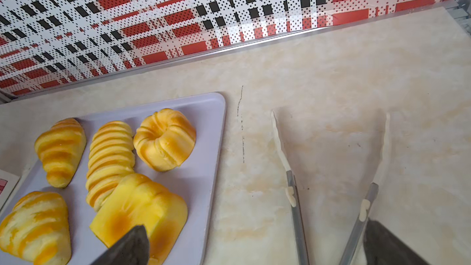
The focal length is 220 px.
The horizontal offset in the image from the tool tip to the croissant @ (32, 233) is 30 cm to the left.
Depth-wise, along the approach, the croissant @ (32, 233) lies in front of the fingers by 14 cm.
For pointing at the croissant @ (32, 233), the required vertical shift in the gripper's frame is down.
